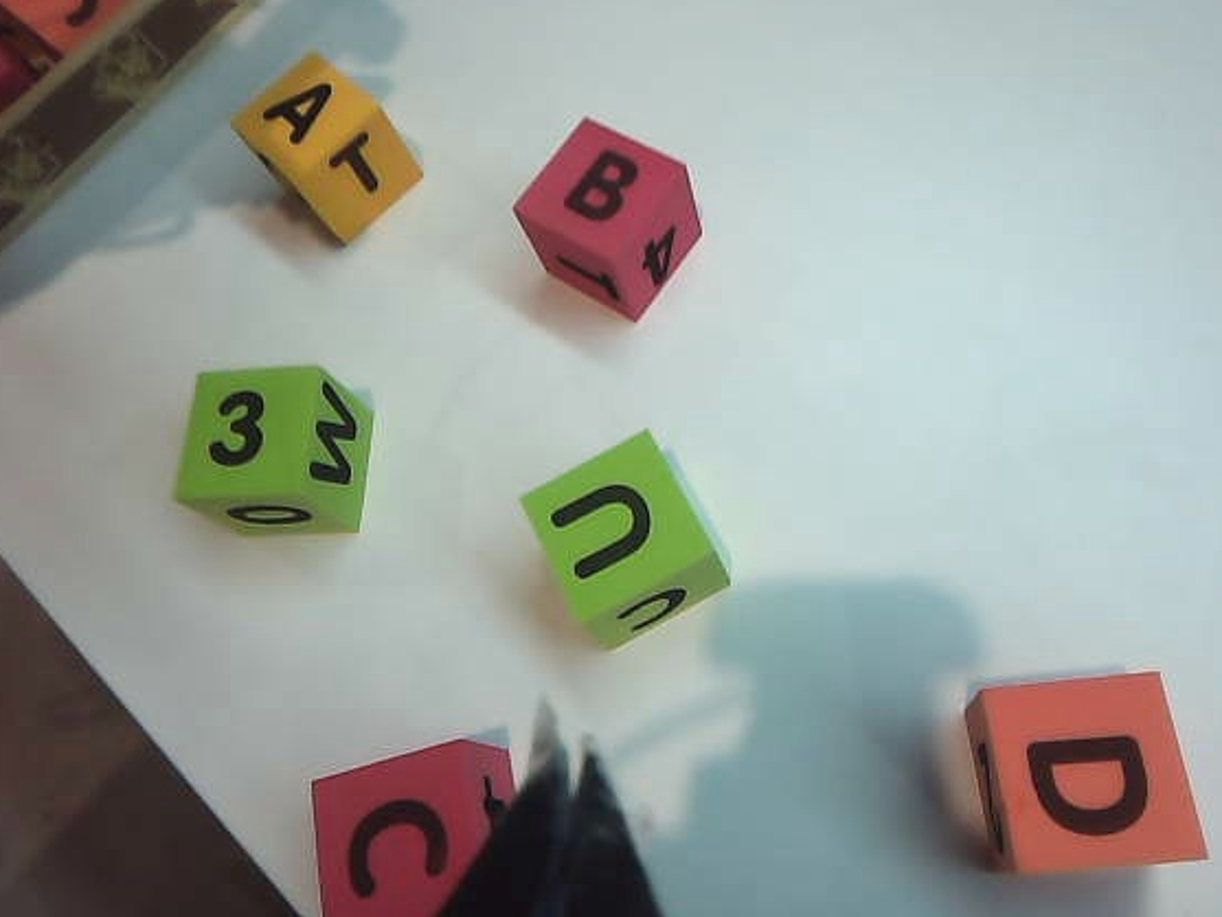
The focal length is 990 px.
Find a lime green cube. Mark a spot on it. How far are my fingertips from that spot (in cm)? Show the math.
Where the fingertips would meet: pixel (570, 777), depth ~ 9.6 cm
Lime green cube: pixel (273, 459), depth ~ 36.9 cm
Forward = object depth - fingertip depth = 36.9 - 9.6 = 27.3 cm
Right of the fingertips ~ -13.5 cm
Down from the fingertips ~ -1.1 cm
Distance = sqrt(forward**2 + right**2 + down**2) = sqrt(27.3**2 + (-13.5)**2 + (-1.1)**2) = 30.5 cm
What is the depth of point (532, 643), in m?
0.377
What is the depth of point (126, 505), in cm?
42.9
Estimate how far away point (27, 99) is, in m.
0.476
